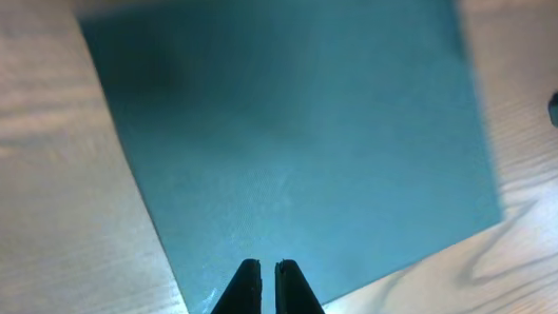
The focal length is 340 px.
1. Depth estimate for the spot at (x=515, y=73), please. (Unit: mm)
321
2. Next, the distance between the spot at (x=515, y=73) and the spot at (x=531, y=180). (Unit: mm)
106
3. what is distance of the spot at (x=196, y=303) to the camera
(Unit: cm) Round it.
17
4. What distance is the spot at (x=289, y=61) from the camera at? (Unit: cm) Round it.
17
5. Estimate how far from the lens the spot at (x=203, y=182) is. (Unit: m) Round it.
0.17
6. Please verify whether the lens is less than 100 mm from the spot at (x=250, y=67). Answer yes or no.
no
